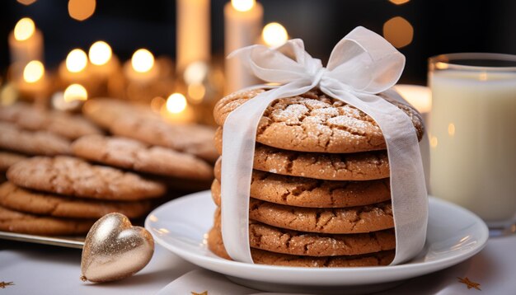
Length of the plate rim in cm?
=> The actual length of the plate rim is close to 14 cm.
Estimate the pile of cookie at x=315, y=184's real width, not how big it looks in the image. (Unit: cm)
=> The breadth of the pile of cookie at x=315, y=184 is about 9 cm.
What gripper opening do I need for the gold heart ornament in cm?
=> A grasp on the gold heart ornament requires a jaw opening of about 4 cm.
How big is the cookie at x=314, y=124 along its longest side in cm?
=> Judging from the image, the cookie at x=314, y=124 is about 10 cm long.
